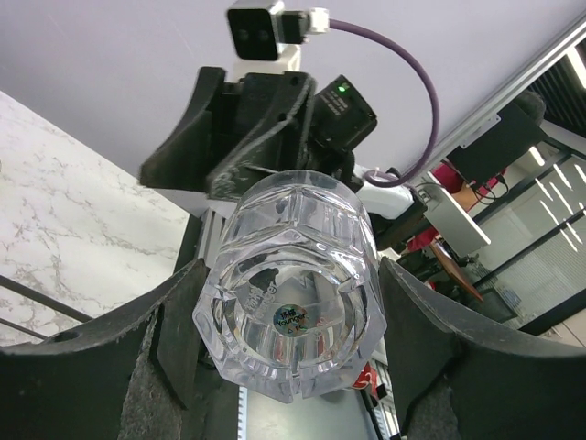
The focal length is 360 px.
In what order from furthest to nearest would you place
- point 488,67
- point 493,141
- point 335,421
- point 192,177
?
1. point 493,141
2. point 488,67
3. point 335,421
4. point 192,177

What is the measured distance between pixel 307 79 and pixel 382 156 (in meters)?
0.590

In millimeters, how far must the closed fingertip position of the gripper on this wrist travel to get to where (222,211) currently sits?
737

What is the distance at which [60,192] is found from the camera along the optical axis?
0.555 meters

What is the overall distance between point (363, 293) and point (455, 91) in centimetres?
77.0

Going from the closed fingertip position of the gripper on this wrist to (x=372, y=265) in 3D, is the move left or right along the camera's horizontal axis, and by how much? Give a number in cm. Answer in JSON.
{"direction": "right", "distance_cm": 2.7}

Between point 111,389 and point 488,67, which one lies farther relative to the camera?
point 488,67

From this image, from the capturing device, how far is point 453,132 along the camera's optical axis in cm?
79.5

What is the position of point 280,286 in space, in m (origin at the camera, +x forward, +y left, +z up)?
(0.116, 0.006, -0.021)

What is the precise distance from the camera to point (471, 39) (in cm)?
69.9

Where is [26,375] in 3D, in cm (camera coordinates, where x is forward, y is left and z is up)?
(4.7, 3.6, -2.1)

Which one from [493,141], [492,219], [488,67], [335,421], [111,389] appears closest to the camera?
[111,389]

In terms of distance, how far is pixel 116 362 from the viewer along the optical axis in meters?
0.066

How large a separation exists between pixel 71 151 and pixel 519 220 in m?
4.979

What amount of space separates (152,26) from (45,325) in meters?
0.522

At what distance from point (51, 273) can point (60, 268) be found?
1.6 centimetres

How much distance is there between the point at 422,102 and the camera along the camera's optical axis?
75.9 centimetres

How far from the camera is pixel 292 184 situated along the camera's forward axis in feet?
0.534

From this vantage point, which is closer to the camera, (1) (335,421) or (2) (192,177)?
(2) (192,177)

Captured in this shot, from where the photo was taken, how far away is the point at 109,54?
652 mm

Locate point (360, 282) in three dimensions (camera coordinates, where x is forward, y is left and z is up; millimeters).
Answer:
(112, -19, -19)

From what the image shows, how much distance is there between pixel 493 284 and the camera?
4396 millimetres

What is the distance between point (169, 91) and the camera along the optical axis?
696 mm

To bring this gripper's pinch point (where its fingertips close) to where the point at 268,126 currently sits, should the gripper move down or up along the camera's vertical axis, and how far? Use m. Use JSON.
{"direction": "up", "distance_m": 0.083}

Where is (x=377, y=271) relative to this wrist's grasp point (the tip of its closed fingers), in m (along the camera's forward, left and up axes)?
(-0.021, -0.030, 0.001)

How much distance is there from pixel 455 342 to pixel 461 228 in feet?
3.488

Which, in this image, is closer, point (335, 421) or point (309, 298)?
point (309, 298)
